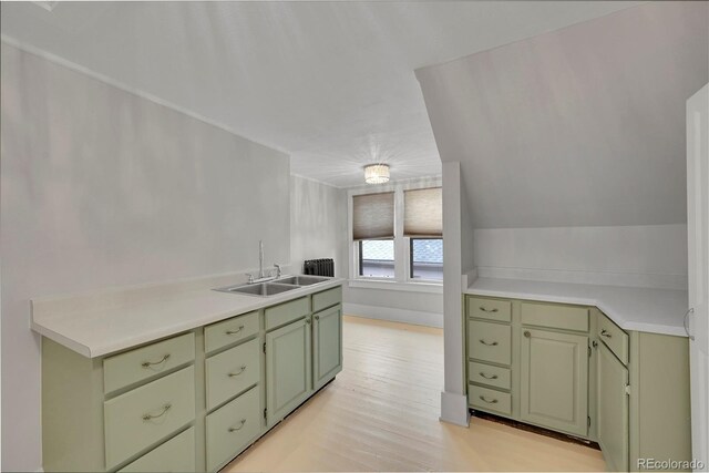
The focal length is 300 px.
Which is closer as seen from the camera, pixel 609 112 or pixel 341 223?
pixel 609 112

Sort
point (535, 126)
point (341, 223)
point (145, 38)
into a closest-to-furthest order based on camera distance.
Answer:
1. point (145, 38)
2. point (535, 126)
3. point (341, 223)

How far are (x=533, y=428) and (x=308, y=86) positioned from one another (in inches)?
108

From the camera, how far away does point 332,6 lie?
48.1 inches

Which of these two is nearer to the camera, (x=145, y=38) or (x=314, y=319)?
(x=145, y=38)

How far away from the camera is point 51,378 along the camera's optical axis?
1428mm

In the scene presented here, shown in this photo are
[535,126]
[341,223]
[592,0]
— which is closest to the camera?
[592,0]

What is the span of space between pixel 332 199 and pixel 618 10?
396cm

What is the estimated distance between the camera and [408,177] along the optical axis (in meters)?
4.33

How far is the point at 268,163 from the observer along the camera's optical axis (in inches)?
116

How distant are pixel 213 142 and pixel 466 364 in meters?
2.65

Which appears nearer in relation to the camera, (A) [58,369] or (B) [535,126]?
(A) [58,369]

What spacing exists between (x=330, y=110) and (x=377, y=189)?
104 inches

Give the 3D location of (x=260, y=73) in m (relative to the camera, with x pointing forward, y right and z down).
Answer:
(1.70, -0.54, -0.93)

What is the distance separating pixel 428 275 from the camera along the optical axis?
4688mm

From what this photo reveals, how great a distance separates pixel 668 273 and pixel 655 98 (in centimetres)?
136

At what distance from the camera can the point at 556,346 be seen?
196 centimetres

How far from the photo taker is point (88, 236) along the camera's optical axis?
1.67 m

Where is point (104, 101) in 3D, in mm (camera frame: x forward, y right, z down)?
(1750, -1473, -797)

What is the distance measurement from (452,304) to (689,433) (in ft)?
4.03

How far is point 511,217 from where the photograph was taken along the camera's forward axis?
8.30ft

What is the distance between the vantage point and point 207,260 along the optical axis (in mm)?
2355

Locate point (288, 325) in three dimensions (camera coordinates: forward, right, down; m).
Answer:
(2.15, -0.48, 0.64)
